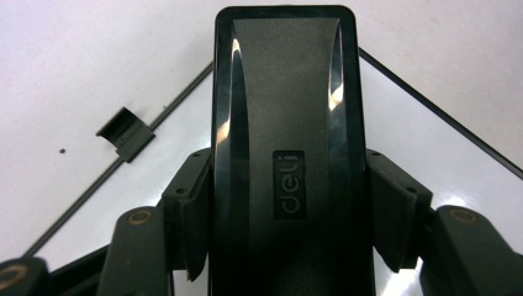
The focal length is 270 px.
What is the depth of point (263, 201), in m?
0.08
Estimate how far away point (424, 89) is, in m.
0.12
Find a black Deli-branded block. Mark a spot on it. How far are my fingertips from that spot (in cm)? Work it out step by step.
Where the fingertips would meet: pixel (284, 165), depth ~ 11.4 cm
Black Deli-branded block: pixel (291, 231), depth ~ 7.5 cm
Forward = object depth - fingertip depth = 7.5 - 11.4 = -3.9 cm
Right of the fingertips ~ -0.1 cm
Down from the fingertips ~ 1.6 cm
Total distance = sqrt(forward**2 + right**2 + down**2) = sqrt((-3.9)**2 + (-0.1)**2 + 1.6**2) = 4.2 cm
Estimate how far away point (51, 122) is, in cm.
12.2
